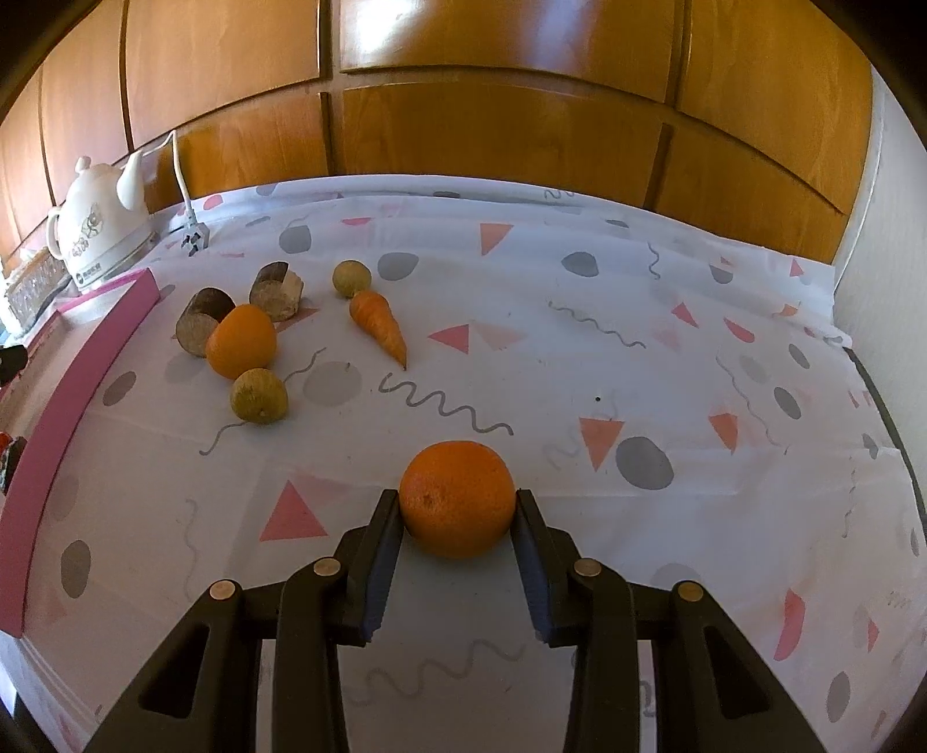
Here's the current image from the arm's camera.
Input: If the carrot and the orange at (455, 480) were towed in a line straight toward the camera, would the carrot be in front?
Output: No
Input: If the orange at (455, 480) were perfectly sharp in this shot, would any blur on the carrot come from it being in front of the focus or behind the focus?
Output: Behind the focus
Input: Which of the orange at (455, 480) or the carrot leaves more empty space between itself and the top of the image?
Output: The orange
